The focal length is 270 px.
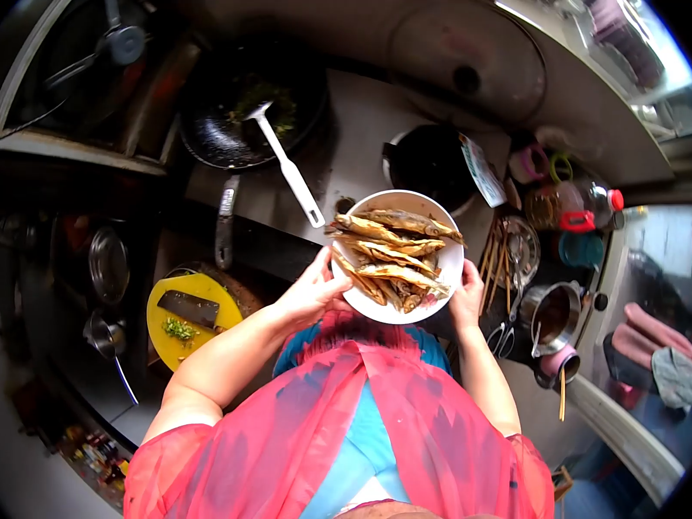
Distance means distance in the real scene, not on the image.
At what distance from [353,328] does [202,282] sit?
17.69 inches

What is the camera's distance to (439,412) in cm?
21.1

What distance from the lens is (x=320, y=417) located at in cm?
20.6

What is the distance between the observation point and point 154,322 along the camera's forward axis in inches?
25.84

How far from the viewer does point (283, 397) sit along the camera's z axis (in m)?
0.23

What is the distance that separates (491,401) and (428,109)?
0.59m

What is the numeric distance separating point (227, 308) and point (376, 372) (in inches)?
20.24

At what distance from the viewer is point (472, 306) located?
0.40 metres

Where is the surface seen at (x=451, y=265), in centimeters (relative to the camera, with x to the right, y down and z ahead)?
(14.6, 0.8, 35.2)

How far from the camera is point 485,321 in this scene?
0.59 meters

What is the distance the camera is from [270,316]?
0.34 metres

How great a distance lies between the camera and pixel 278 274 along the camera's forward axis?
0.70 metres

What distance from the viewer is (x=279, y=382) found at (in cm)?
26.2

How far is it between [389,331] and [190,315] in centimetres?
55.0

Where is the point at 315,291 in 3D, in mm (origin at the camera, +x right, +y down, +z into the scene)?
(-41, 43, 349)

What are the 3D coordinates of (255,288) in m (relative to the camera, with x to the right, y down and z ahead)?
(-0.249, 0.080, 0.704)

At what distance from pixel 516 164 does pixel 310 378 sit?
64.3cm

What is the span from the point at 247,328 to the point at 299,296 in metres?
0.08
